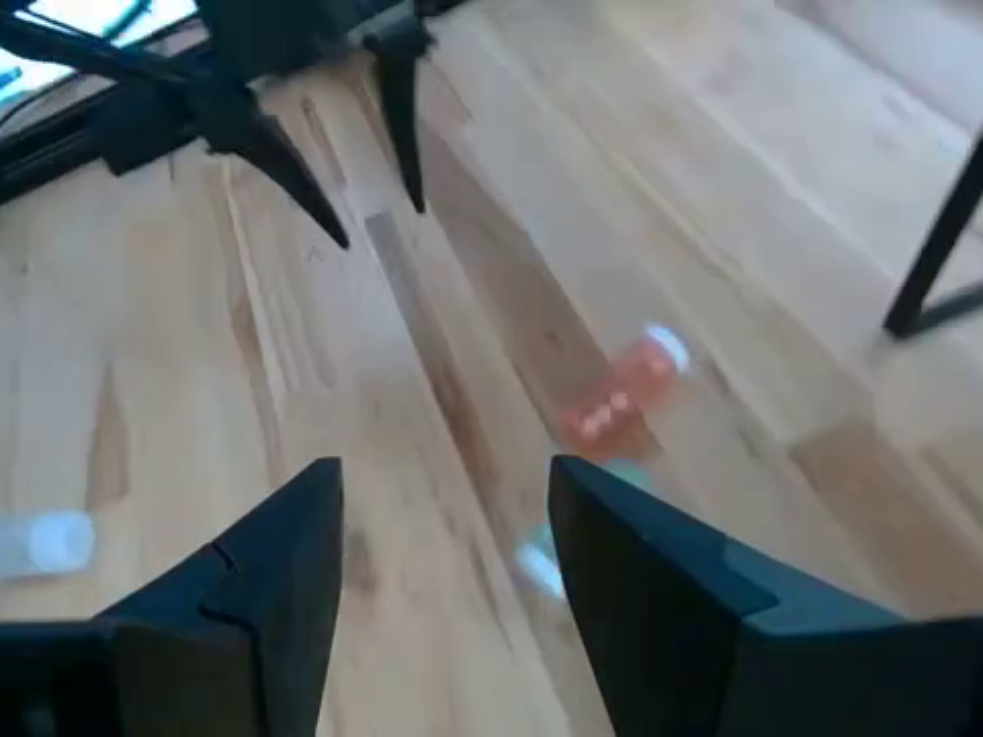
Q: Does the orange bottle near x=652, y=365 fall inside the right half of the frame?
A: Yes
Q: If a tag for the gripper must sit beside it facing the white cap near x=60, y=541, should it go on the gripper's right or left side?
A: Left
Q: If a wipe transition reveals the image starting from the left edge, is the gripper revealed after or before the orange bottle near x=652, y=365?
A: Before
